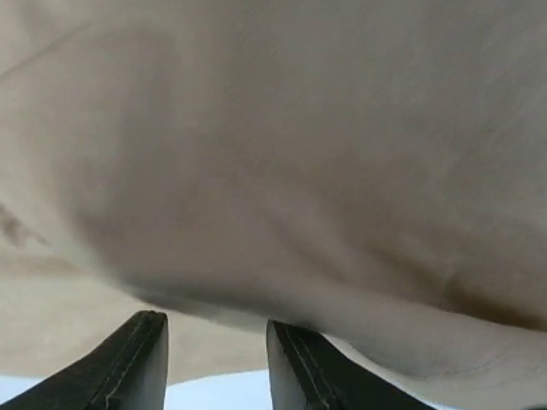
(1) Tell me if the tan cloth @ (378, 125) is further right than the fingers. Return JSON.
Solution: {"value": true}
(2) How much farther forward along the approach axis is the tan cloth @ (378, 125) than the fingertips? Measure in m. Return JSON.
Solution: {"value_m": 0.012}
